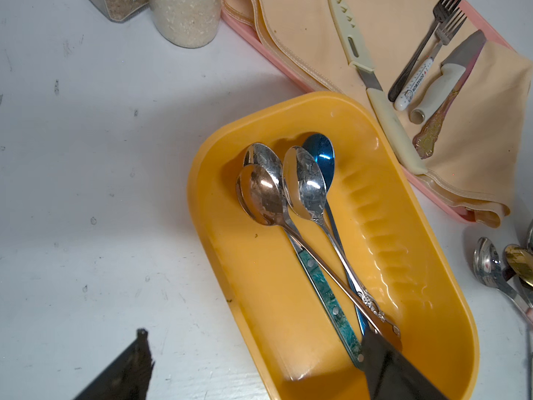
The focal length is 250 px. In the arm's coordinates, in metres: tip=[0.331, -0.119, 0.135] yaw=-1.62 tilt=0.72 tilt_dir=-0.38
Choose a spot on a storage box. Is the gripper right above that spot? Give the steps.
Storage box: at (248, 295)
Where the gripper would land: (229, 312)
Offset right in the picture ≈ 0.028 m
Offset up in the picture ≈ 0.001 m
Picture right, in the arm's axes = (cos(yaw), sin(yaw)) = (cos(-1.62), sin(-1.62)) = (-0.049, -0.999)
Picture up, in the arm's axes = (-sin(yaw), cos(yaw)) = (0.999, -0.049)
Move = offset right × picture right + offset up × picture up = 0.028 × (-0.049, -0.999) + 0.001 × (0.999, -0.049) = (0.000, -0.028) m
Target = tip + move = (0.331, -0.119) + (0.000, -0.028) = (0.331, -0.147) m
Distance to move = √(0.000² + (-0.028)²) = 0.028 m
Lined up (within 0.02 m)? 0.028 ≥ 0.02, so no
